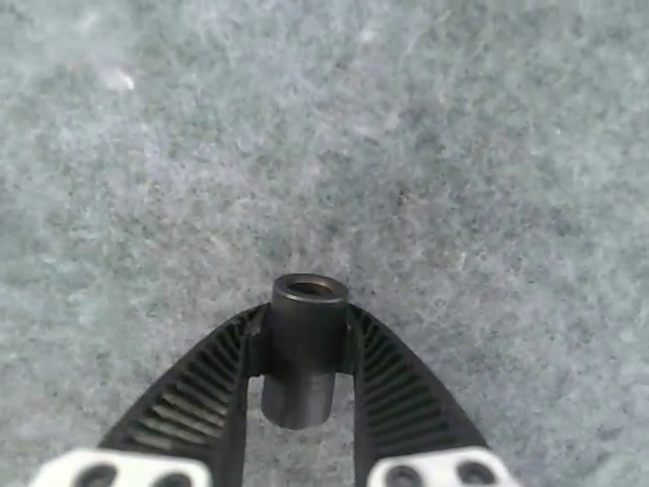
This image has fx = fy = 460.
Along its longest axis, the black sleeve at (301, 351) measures 4 cm.
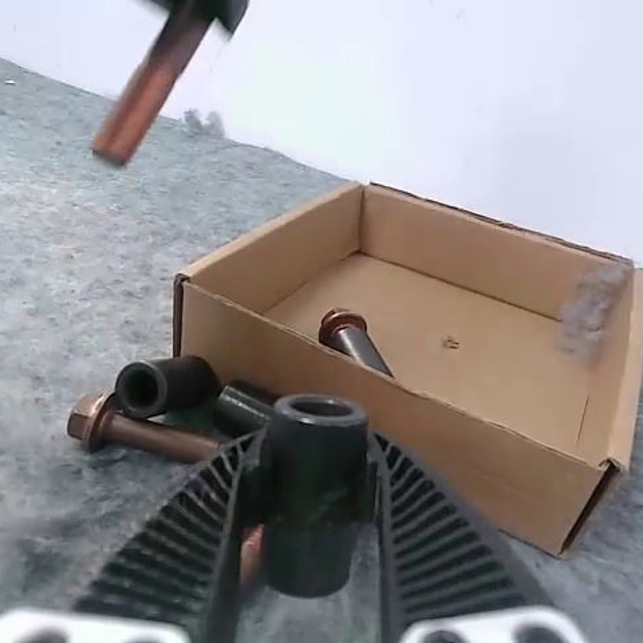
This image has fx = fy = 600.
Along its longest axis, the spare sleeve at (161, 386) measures 4 cm.
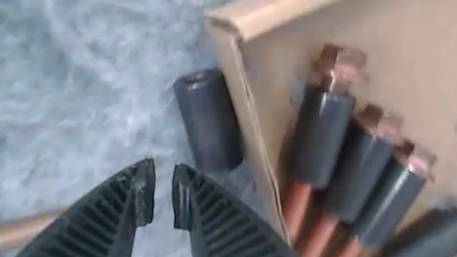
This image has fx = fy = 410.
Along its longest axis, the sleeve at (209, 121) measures 4 cm.
